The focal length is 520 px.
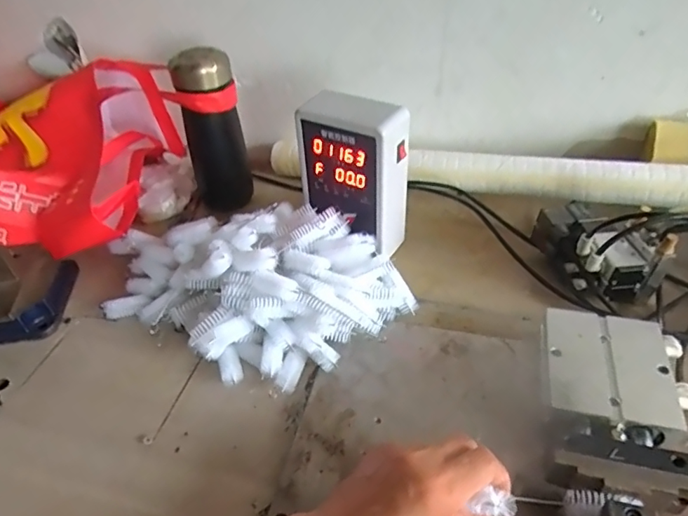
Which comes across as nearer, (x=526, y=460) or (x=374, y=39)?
(x=526, y=460)

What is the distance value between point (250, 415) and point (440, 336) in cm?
19.9

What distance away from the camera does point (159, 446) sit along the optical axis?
1.486 feet

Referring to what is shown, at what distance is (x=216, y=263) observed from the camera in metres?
0.49

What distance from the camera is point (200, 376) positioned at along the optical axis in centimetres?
50.5

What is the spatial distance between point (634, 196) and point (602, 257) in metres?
0.14

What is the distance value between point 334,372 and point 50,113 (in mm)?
495

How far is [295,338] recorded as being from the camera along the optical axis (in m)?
0.49

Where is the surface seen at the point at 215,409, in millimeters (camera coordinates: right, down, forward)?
(-119, 140, 481)

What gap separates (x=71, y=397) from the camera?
0.50m

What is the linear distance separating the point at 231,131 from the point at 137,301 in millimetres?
246

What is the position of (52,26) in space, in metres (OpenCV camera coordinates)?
(-0.445, -0.353, 0.791)

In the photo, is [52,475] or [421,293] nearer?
[52,475]

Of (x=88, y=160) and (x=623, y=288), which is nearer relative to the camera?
(x=623, y=288)

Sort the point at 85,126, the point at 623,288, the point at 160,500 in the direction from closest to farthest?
the point at 160,500 → the point at 623,288 → the point at 85,126

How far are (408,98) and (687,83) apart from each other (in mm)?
335

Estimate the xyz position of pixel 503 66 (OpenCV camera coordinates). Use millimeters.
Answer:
(204, -245, 665)

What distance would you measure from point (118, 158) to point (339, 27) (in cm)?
37.0

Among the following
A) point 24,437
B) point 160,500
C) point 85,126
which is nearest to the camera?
point 160,500

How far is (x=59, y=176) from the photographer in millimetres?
661

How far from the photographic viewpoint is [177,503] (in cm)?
41.2

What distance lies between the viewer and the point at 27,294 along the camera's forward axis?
1.861 ft

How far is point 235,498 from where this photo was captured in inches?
16.30
